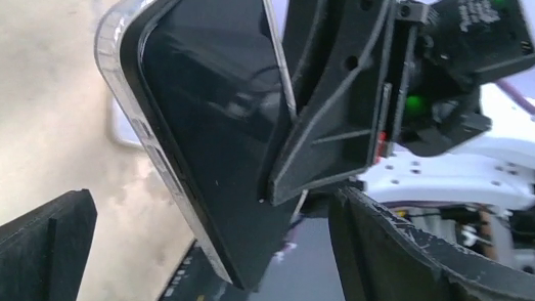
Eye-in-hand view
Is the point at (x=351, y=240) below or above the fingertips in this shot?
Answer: below
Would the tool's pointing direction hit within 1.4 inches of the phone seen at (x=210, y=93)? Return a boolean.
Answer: true
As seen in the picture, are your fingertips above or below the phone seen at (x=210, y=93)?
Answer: below
